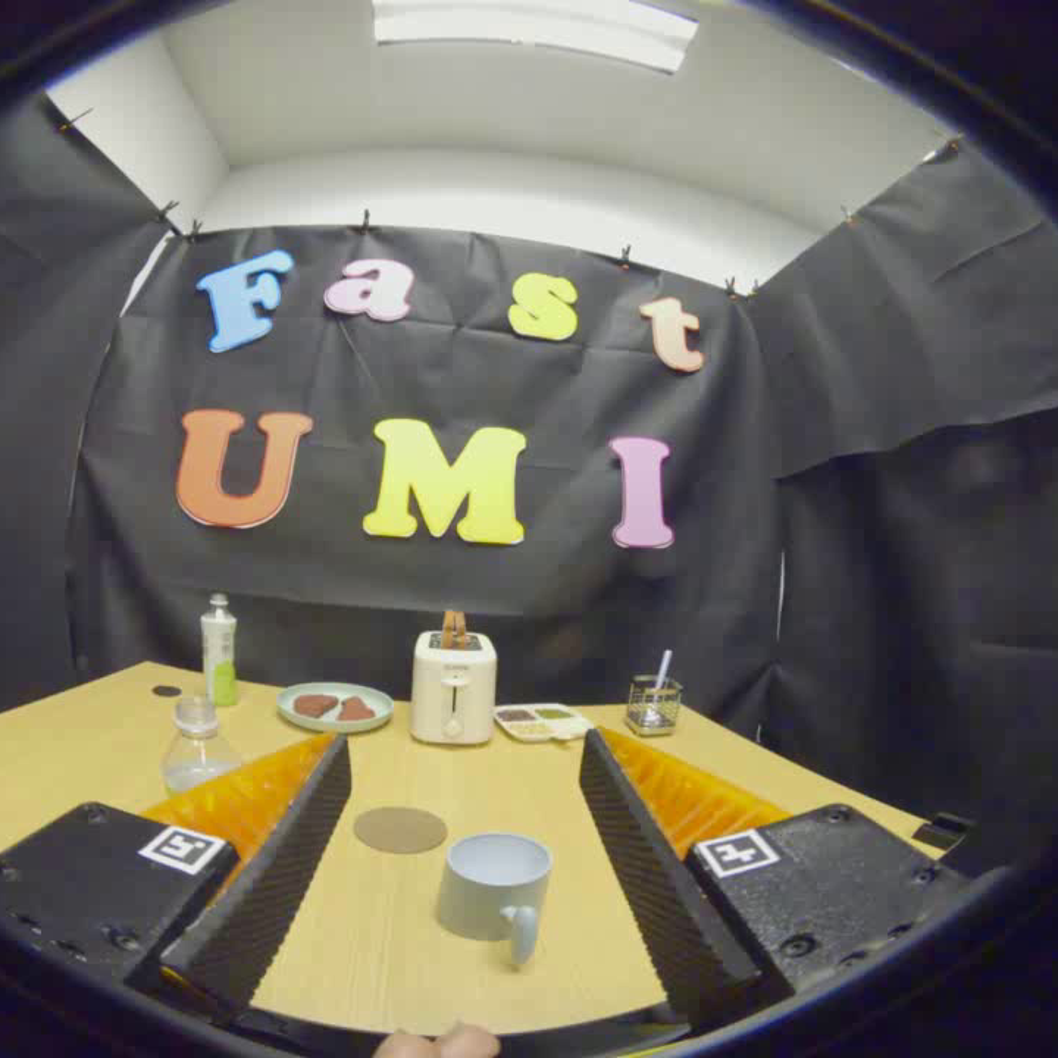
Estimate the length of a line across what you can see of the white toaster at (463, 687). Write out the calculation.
Actual size ≈ 11.9 cm
Edge pixels: (414, 685), (495, 689)
Apparent size = sqrt((495 - 414)^2 + (689 - 685)^2) = 81 px
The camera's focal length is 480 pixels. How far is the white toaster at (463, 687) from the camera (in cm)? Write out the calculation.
Depth = focal length * actual size / apparent size = 480 * 11.9 / 81 = 70.5 cm
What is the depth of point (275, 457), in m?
0.971
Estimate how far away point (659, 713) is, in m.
0.708
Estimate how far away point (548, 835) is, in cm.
38.6
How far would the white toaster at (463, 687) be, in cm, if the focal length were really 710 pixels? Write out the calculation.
Depth = focal length * actual size / apparent size = 710 * 11.9 / 81 = 104.3 cm
